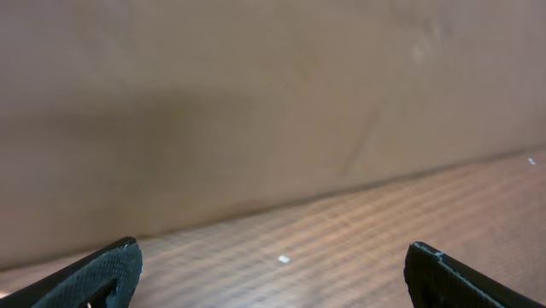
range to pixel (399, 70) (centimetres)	14.2
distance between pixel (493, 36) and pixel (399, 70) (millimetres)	62
